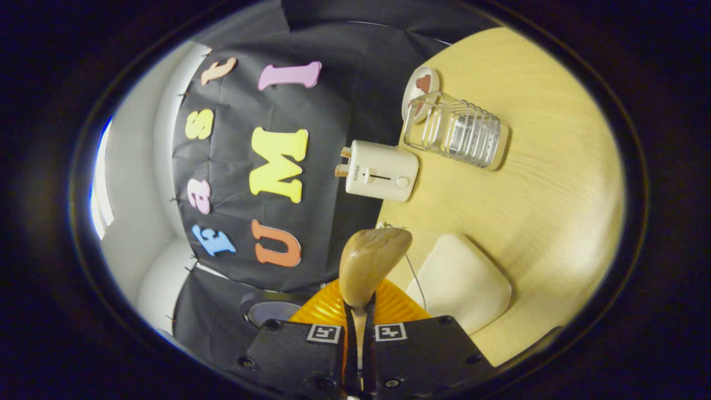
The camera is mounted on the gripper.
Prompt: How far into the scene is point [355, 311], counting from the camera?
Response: roughly 9.0 centimetres

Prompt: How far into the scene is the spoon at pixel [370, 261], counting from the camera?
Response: roughly 8.8 centimetres

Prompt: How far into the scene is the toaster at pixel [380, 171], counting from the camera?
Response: roughly 38.3 centimetres

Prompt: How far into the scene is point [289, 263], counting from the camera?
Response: roughly 90.7 centimetres

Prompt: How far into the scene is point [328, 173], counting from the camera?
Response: roughly 75.8 centimetres

